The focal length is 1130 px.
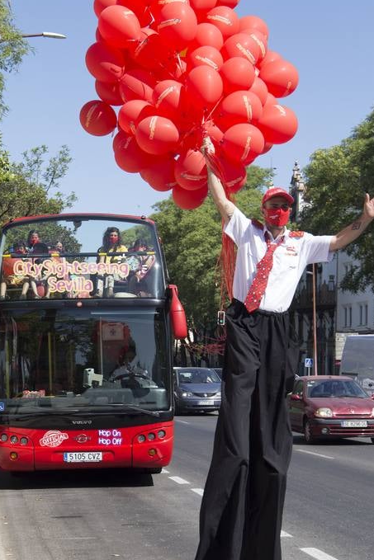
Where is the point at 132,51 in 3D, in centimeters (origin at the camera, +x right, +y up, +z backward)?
(-36, 151, -752)

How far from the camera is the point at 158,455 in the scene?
14696 millimetres

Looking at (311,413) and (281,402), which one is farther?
(311,413)

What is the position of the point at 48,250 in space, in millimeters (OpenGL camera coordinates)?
(-1840, 394, -15021)

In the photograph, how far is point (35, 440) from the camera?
14.5 meters

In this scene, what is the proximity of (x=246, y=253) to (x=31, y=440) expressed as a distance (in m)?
8.66

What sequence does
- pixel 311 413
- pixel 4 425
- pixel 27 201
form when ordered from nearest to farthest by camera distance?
pixel 4 425
pixel 311 413
pixel 27 201

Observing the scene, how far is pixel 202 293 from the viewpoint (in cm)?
7040

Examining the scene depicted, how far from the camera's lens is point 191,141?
7236 mm

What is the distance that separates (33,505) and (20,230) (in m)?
3.89

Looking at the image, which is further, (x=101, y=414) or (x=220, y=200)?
(x=101, y=414)

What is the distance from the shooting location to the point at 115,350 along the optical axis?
14839 mm

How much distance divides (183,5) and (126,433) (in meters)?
8.19

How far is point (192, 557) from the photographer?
9257 mm

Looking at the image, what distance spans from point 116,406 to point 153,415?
50 cm

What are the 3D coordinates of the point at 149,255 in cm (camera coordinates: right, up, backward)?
(-49, 33, -1498)

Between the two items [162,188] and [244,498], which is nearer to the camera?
[244,498]

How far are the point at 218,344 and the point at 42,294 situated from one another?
7289 millimetres

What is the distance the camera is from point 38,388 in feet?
48.2

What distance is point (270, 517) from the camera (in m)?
6.22

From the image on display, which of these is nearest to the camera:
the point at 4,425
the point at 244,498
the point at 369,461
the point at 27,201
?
the point at 244,498

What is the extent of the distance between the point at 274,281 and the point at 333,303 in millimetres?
73077

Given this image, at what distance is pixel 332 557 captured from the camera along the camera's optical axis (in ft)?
30.5
